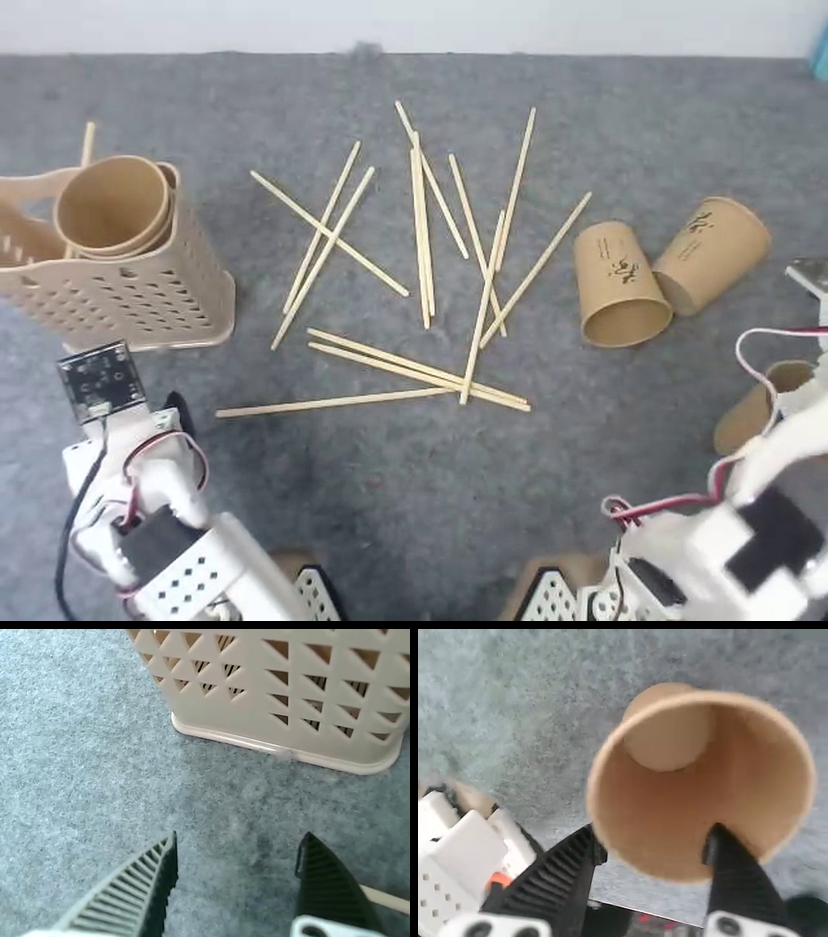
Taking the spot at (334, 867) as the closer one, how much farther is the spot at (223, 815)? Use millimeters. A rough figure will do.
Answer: 83 mm
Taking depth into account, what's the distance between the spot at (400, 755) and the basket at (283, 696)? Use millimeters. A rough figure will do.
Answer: 81 mm
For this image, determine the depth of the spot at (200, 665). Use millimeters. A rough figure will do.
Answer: 149 mm
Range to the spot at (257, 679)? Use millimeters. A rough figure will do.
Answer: 140 mm
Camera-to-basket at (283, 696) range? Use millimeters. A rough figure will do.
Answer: 144 mm
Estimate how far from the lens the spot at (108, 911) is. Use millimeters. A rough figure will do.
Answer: 84 mm
